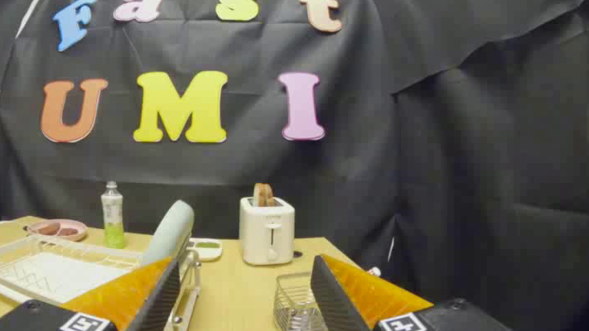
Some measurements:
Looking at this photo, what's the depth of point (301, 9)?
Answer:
0.958 m
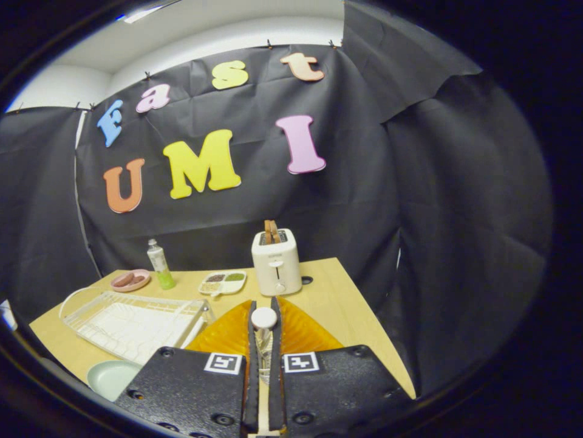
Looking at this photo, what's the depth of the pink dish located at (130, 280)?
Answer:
0.601 m
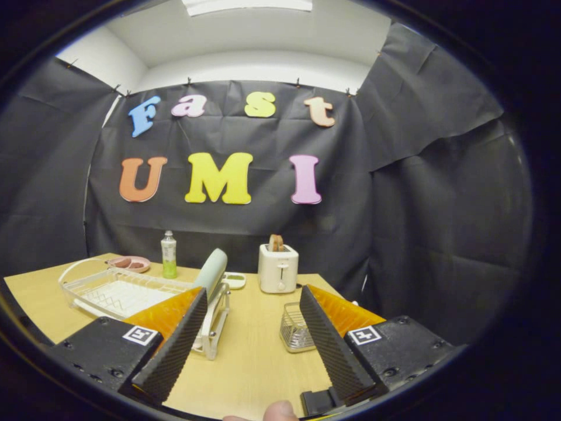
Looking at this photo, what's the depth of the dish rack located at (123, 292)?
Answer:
0.350 m
